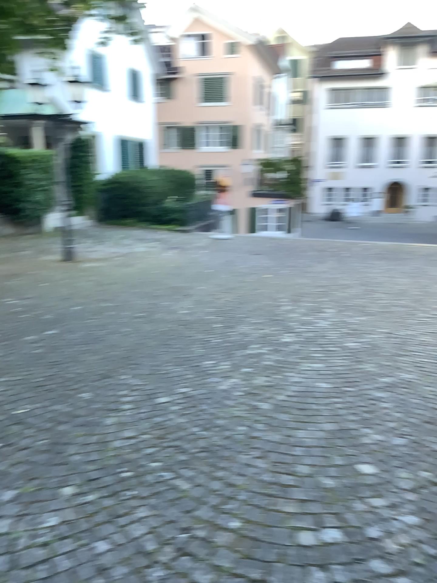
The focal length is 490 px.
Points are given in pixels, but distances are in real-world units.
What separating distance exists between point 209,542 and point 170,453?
726 mm

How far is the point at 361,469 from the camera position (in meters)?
2.50

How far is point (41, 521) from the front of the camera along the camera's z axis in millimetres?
2051

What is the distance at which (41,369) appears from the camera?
390cm

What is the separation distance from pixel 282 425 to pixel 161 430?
734 millimetres

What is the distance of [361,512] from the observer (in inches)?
84.4

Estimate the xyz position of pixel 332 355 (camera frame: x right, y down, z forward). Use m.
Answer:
(1.05, 0.64, 4.45)

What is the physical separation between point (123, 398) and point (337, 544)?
183 cm

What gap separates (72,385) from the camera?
141 inches

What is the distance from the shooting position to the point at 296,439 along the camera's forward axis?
2.81 m

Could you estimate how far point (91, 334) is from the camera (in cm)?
488

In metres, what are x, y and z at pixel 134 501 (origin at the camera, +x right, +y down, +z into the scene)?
(-0.37, 0.97, 2.19)

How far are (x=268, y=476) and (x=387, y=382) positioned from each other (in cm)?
175

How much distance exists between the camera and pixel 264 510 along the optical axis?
2137 millimetres

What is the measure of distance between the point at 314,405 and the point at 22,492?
1.88 m

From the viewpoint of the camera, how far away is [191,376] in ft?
12.6

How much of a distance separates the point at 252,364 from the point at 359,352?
43.1 inches

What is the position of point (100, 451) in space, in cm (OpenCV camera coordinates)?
(-63, 90, 263)
